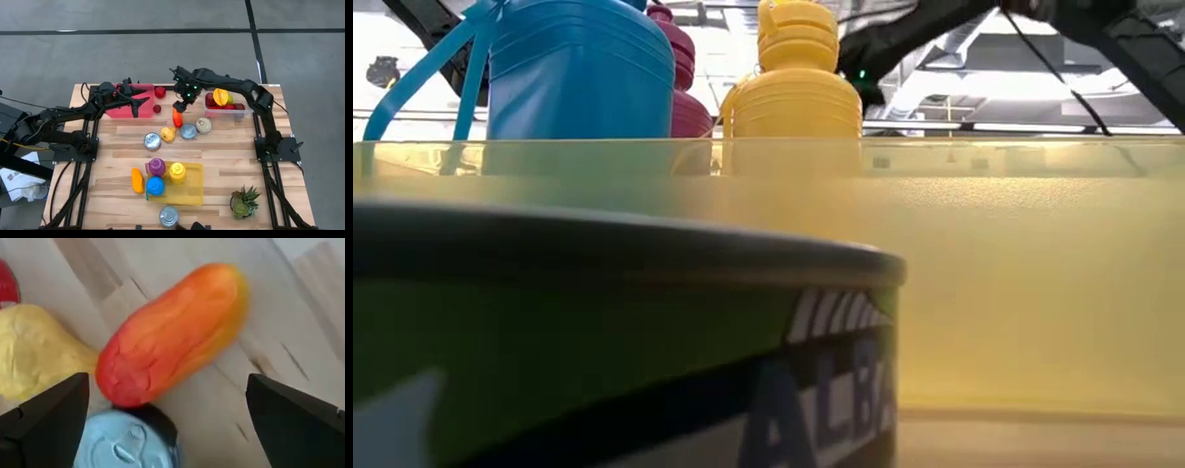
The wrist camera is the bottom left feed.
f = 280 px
The lateral offset of the silver can seen at (123,452) from the gripper fingertips is 23 millimeters to the left.
The distance between the lens and the yellow pear seen at (29,361) is 188 millimeters.
Relative to the end effector, the yellow pear seen at (29,361) falls on the left.
